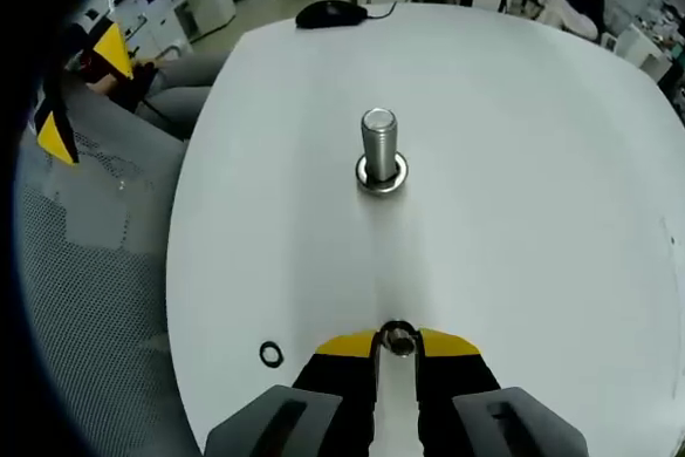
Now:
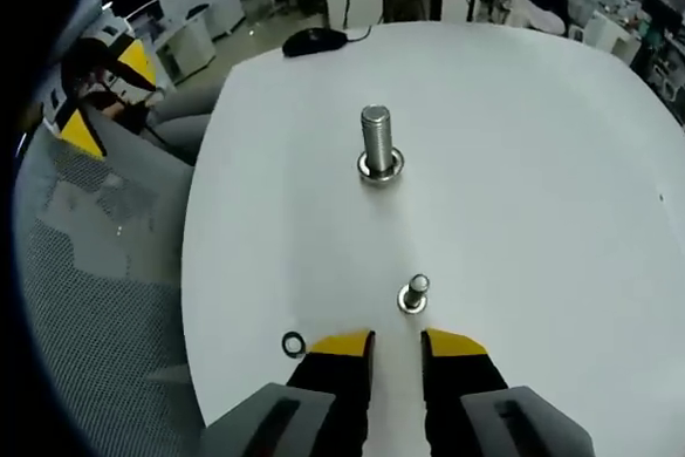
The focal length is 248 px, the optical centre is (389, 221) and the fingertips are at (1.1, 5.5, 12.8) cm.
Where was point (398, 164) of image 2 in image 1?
[401, 174]
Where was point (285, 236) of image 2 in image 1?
[271, 240]
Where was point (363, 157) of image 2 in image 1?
[363, 162]
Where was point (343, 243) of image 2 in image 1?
[333, 257]
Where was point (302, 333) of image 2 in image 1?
[280, 345]
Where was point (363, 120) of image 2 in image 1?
[364, 127]
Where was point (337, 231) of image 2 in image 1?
[328, 243]
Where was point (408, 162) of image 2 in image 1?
[411, 169]
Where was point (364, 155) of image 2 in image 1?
[364, 159]
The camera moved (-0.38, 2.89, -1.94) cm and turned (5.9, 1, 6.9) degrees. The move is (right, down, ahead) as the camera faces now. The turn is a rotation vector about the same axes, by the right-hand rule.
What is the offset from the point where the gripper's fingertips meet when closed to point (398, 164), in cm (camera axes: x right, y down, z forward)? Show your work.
Match in image 1: (401, 174)
Lens distortion: small
Corrected for the turn = (401, 174) rotated by (-5.9, -1, -6.9) degrees = (392, 199)
Parallax in y = 199 - 164 = 35 px
Pixels from centre = 199 - 221 = -22 px
Depth = (focal length * move down - pixels from centre * move ahead) / parallax = (248 * 2.89 - (-22) * (-1.94)) / 35 = (716.72 - 42.68) / 35 = 674.04 / 35 = 19.3 cm
Right of the camera = (x - centre x) * depth / focal length = (398 - 389) * 19.3 / 248 = 0.7 cm
Down from the camera = (y - centre y) * depth / focal length = (164 - 221) * 19.3 / 248 = -4.4 cm
From the fingertips = (right, down, depth) - fingertips = (0.7, -4.4, 19.3) - (1.1, 5.5, 12.8) = (-0.4, -9.9, 6.5) cm
Between the fingers? no
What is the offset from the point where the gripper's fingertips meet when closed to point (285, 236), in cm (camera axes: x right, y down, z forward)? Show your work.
Match in image 1: (271, 240)
Lens distortion: small
Corrected for the turn = (271, 240) rotated by (-5.9, -1, -6.9) degrees = (268, 281)
Parallax in y = 281 - 236 = 45 px
Pixels from centre = 281 - 221 = 60 px
Depth = (focal length * move down - pixels from centre * move ahead) / parallax = (248 * 2.89 - 60 * (-1.94)) / 45 = (716.72 - (-116.4)) / 45 = 833.12 / 45 = 18.5 cm
Right of the camera ≈ -8.3 cm
Down from the camera ≈ 1.2 cm
From the fingertips = (right, down, depth) - fingertips = (-8.3, 1.2, 18.5) - (1.1, 5.5, 12.8) = (-9.4, -4.3, 5.7) cm
Between the fingers? no
